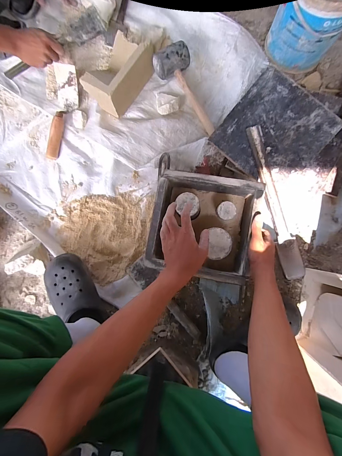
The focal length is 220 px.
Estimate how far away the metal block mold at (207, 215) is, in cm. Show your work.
Edges: (217, 175), (197, 277)
True span ≈ 26.0 cm
Span in the image = √((217 - 197)² + (277 - 175)²) = 104 px
Distance = focal length × true span / span in the image = 220 × 26.0 / 104 = 55.0 cm
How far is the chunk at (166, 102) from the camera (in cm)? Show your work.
Edges: (156, 104), (180, 104)
True span ≈ 7.2 cm
Span in the image = 180 - 156 = 24 px
Distance = focal length × true span / span in the image = 220 × 7.2 / 24 = 66.0 cm
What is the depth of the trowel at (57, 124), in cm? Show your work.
Edges: (59, 62), (57, 158)
True span ≈ 28.3 cm
Span in the image = √((59 - 57)² + (158 - 62)²) = 96 px
Distance = focal length × true span / span in the image = 220 × 28.3 / 96 = 64.9 cm
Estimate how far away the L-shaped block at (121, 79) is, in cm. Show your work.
Edges: (151, 43), (99, 106)
True span ≈ 23.2 cm
Span in the image = √((151 - 99)² + (106 - 43)²) = 82 px
Distance = focal length × true span / span in the image = 220 × 23.2 / 82 = 62.2 cm
